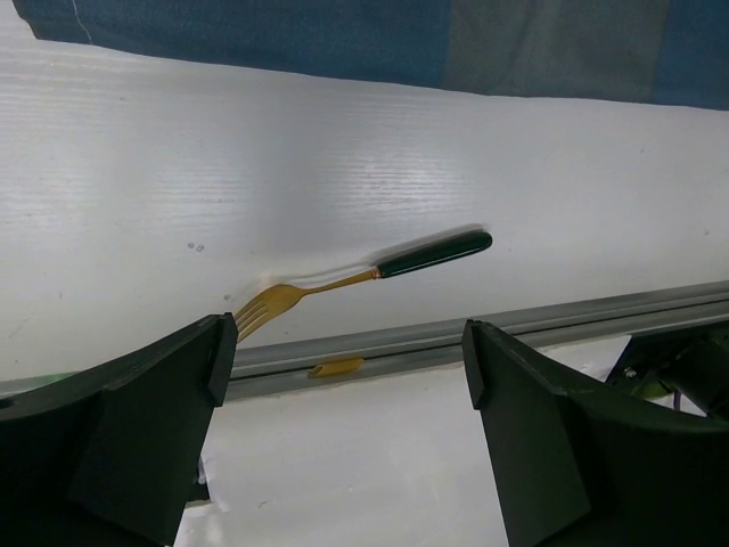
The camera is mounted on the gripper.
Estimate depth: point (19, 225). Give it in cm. 22.0 cm
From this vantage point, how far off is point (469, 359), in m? 0.149 m
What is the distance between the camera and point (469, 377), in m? 0.149 m
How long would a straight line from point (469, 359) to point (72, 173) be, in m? 0.204 m
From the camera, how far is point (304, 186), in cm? 25.4 cm
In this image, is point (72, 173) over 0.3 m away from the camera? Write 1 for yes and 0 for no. 0
